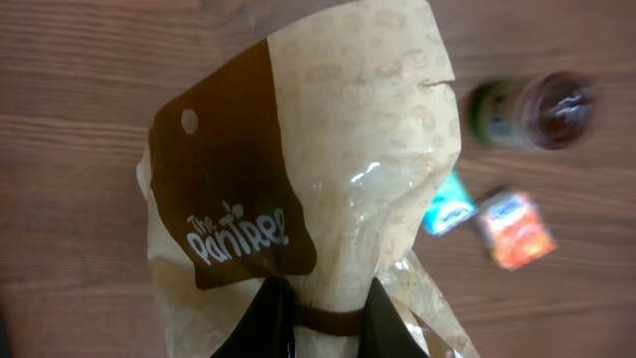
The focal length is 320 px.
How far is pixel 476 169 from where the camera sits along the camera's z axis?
348mm

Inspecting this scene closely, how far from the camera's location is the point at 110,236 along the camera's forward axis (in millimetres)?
320

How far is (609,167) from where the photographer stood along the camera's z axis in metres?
0.365

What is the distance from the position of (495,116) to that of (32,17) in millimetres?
421

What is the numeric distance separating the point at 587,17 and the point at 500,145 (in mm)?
171

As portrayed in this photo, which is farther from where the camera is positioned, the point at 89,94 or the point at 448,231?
the point at 448,231

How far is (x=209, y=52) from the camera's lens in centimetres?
30.0

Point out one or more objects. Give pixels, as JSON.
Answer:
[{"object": "tan-and-brown crinkly plastic snack bag", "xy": [338, 140]}]

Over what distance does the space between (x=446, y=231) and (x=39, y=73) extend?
0.414 meters

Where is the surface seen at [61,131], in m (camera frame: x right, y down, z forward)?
(-0.241, -0.045, 0.298)

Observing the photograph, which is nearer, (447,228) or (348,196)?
(348,196)

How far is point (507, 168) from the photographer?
1.155ft

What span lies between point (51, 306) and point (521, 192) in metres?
0.515

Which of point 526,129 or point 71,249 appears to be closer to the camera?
point 526,129

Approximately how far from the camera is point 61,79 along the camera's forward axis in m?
0.290

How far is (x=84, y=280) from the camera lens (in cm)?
32.5

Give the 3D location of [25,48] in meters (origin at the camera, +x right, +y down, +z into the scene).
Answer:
(-0.260, -0.117, 0.283)

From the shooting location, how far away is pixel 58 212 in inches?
12.23
